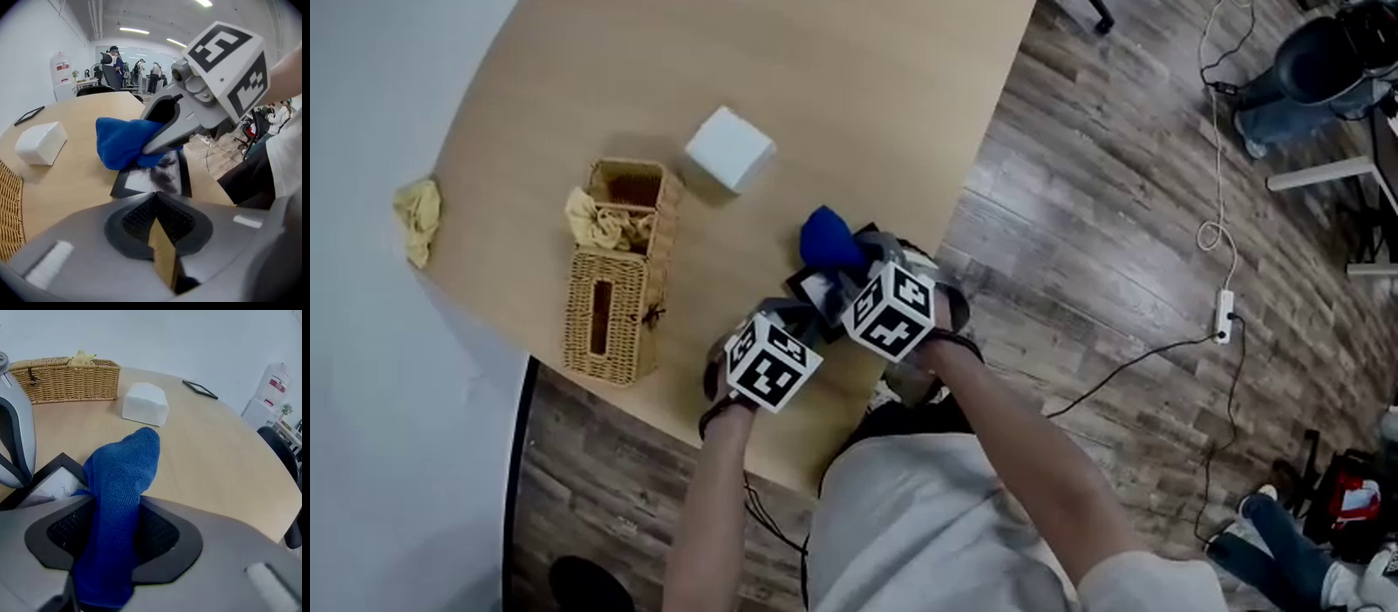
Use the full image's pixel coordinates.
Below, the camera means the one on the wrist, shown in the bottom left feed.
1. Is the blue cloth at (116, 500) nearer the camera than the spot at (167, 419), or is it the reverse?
the blue cloth at (116, 500)
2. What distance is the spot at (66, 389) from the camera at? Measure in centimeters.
19.2 cm
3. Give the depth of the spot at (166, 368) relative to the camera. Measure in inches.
28.5 in
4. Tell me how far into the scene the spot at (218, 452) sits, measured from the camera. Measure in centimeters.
25.7 cm
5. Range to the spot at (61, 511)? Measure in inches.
2.4 in
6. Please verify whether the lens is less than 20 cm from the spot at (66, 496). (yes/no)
yes
